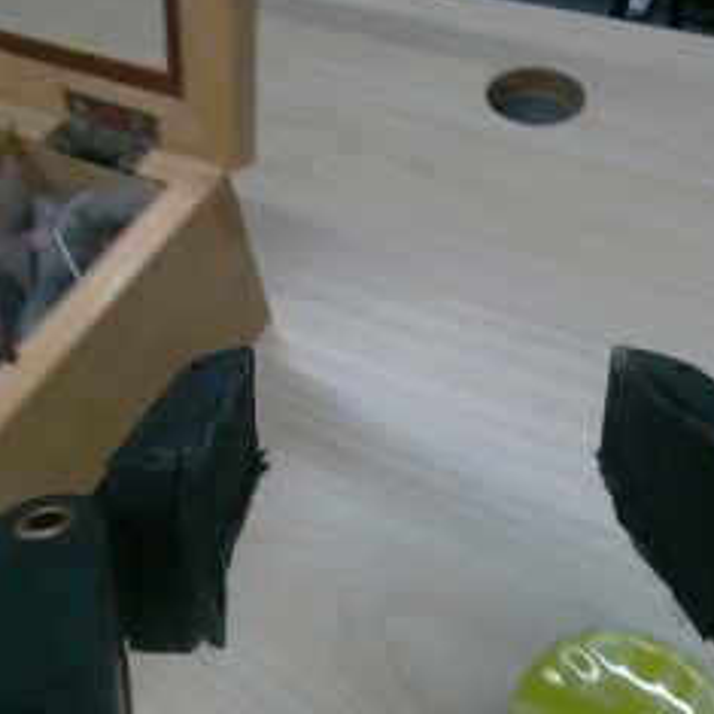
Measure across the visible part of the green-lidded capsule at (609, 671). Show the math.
True size ~ 4.1 cm
Endpoints: (527, 671), (709, 671)
Size in pixels = 709 - 527 = 182 px
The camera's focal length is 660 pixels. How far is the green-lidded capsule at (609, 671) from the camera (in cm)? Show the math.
Distance = focal length * true size / size in pixels = 660 * 4.1 / 182 = 14.9 cm
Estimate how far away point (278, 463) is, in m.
0.224
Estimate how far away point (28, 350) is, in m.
0.163
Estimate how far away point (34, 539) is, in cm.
6.2
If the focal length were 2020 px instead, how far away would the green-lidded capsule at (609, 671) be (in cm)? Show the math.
Distance = focal length * true size / size in pixels = 2020 * 4.1 / 182 = 45.5 cm
